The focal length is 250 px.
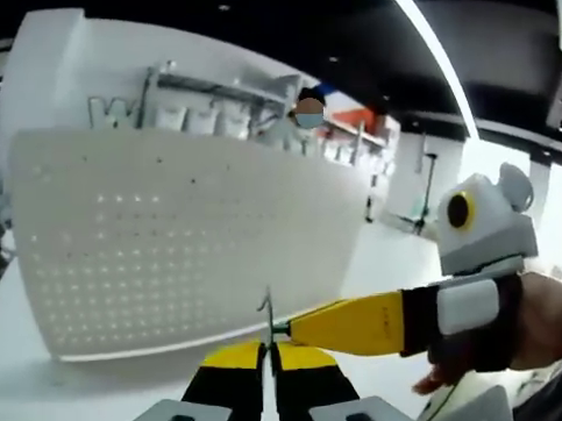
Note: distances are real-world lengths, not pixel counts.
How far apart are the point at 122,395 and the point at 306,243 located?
0.46 m

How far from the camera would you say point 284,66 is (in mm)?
3073

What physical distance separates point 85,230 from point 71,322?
0.16 meters

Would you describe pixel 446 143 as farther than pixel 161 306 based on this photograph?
Yes

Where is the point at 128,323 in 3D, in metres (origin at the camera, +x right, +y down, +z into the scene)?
(-0.245, 0.182, 0.314)

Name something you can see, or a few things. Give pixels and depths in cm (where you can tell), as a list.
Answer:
- white perforated mounting plate (179, 243): 34.3 cm
- thin metal hook (271, 322)

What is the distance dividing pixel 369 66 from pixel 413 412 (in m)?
3.69

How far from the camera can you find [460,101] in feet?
8.90

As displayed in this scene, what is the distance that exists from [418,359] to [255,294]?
414mm

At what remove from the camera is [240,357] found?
0.266 ft

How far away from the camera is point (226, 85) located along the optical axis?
7.292ft

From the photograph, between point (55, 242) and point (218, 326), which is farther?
point (218, 326)

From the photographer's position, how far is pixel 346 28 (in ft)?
7.12

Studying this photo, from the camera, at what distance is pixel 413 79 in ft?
9.70

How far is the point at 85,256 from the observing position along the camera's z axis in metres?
0.26

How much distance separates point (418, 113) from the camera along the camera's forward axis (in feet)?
13.34

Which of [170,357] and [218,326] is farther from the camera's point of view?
[218,326]

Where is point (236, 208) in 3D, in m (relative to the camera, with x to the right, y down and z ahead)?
(-0.070, -0.003, 0.391)
